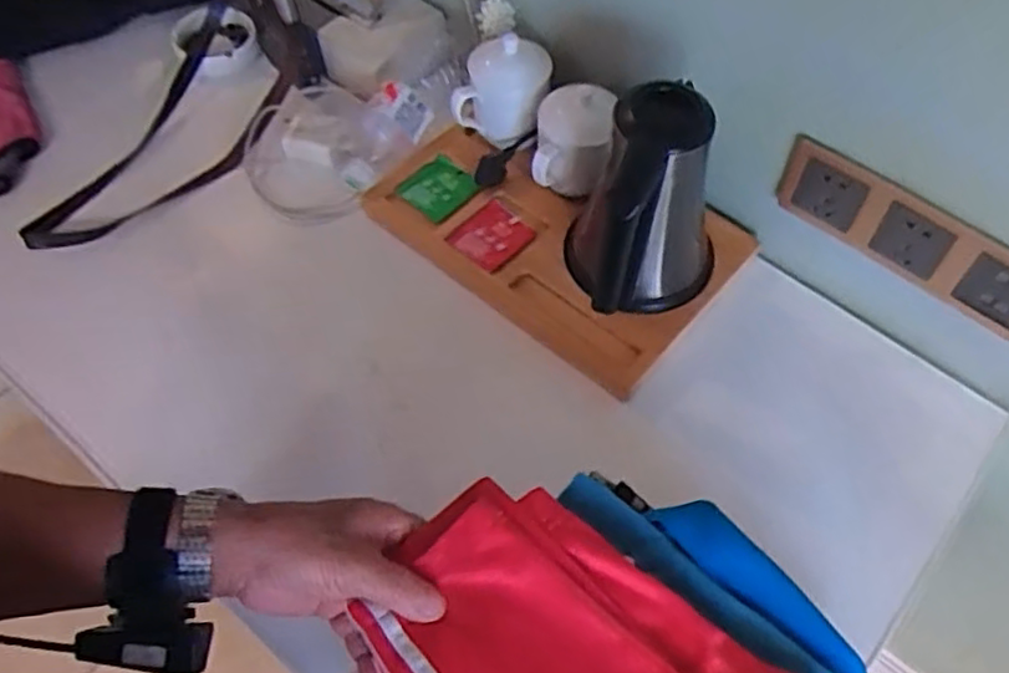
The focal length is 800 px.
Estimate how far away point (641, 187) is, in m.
0.70
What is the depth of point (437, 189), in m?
0.87
